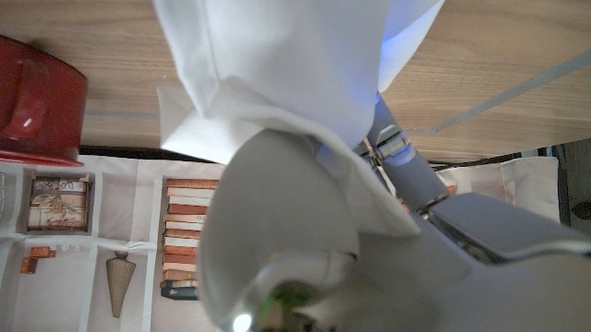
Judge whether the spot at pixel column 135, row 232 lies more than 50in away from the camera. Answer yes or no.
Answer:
No.
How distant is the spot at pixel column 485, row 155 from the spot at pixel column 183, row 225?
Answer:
26.0in.
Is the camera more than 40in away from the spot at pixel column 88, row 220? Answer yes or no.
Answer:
No.
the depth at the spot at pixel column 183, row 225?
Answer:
18.9in.
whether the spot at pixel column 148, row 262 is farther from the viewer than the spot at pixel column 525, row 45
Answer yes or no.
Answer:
Yes.
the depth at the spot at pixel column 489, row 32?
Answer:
4.8in.
